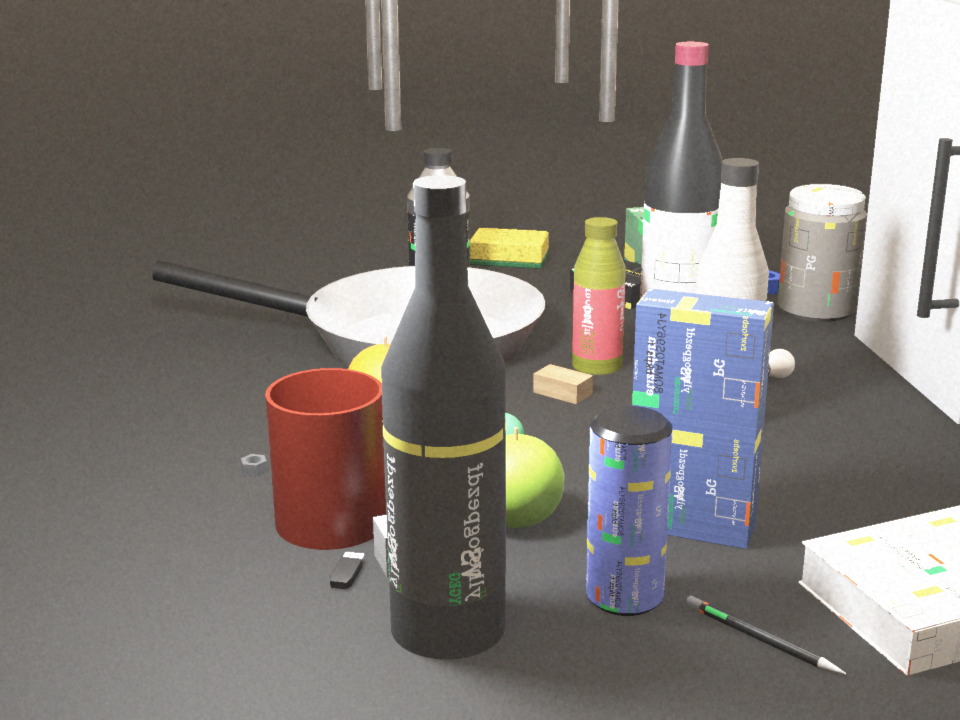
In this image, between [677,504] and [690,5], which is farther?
[690,5]

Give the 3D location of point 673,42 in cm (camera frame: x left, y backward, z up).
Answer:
(-46.3, -314.6, 76.0)

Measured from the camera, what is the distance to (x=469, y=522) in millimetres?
802

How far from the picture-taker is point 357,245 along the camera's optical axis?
165.5 centimetres

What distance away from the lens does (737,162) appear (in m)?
1.08

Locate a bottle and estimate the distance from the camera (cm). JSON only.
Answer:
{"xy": [599, 300], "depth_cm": 123.5}

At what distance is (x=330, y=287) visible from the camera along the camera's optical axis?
4.510 ft

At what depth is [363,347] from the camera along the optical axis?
123.2cm

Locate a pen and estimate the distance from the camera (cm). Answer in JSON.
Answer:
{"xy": [761, 634], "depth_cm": 84.8}

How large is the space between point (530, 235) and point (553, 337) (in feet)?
0.86

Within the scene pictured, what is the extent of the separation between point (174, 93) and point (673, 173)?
1617mm

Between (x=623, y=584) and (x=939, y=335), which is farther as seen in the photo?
(x=939, y=335)

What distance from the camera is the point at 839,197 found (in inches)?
53.54

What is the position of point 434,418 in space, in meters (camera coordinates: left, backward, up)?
(0.027, -0.772, -0.034)

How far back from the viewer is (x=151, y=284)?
152.1cm

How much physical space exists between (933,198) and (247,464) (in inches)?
23.92

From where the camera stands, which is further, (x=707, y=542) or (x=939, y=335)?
(x=939, y=335)

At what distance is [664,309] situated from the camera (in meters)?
0.91

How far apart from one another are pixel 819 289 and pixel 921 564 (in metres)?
0.54
